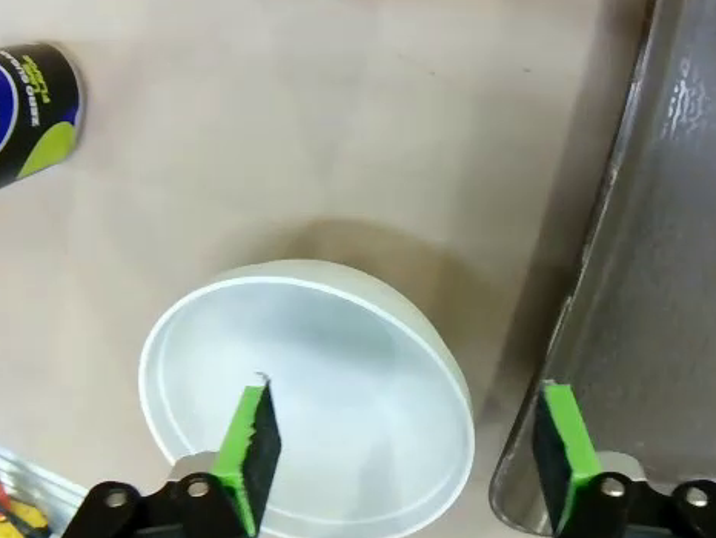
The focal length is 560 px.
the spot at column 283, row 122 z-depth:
0.182 m.
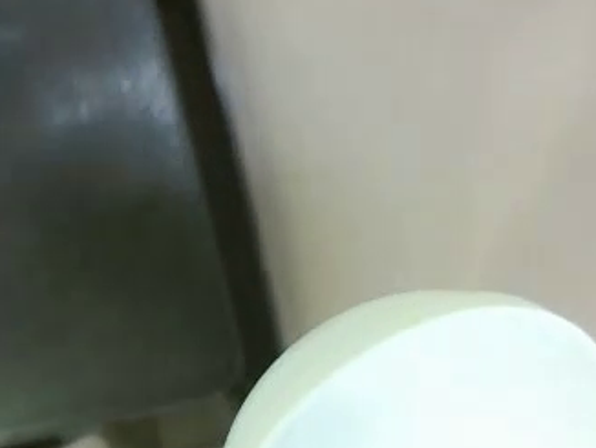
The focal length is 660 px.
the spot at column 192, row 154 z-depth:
0.313 m.
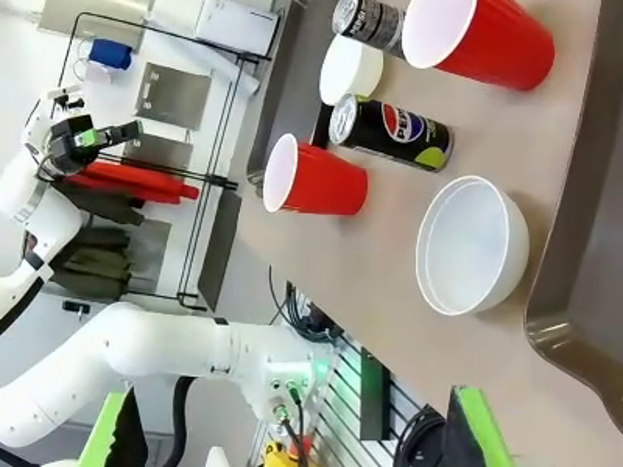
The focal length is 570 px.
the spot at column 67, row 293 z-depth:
3.904 m.
